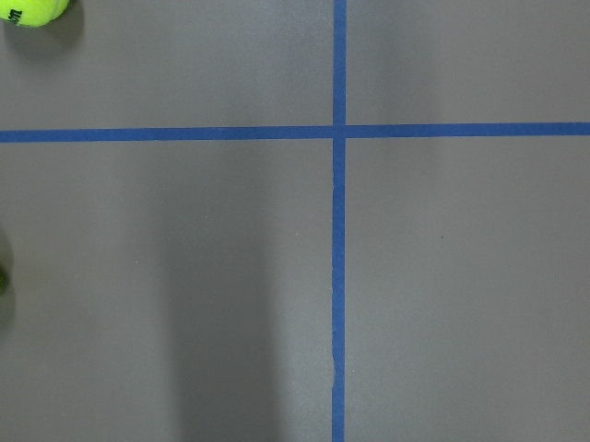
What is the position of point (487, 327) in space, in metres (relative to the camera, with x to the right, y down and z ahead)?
(0.153, 0.086, 0.340)

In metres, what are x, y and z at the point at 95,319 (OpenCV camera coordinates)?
(-0.167, 0.084, 0.356)

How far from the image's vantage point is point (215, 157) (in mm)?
344

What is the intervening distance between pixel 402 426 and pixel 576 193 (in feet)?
0.760

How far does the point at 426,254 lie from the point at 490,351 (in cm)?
9.4

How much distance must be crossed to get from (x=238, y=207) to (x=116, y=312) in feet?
0.444

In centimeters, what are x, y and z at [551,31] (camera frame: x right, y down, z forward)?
(19.7, -14.5, 32.6)

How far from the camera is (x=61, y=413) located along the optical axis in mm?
361

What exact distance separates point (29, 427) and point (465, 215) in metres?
0.408

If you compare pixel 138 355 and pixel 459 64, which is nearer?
pixel 459 64

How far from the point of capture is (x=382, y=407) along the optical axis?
0.347 m

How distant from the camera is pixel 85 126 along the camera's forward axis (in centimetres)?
34.9

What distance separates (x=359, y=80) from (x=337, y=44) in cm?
3.3

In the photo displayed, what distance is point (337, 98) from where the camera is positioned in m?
0.337

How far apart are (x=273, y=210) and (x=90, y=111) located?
17.0 cm

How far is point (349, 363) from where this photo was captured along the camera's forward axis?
34.7 centimetres

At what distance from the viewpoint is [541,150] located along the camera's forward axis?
331 mm

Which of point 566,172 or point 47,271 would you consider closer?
point 566,172

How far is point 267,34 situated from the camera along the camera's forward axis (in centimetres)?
33.7

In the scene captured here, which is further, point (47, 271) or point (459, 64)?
point (47, 271)

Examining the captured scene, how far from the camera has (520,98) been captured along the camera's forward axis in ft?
1.081
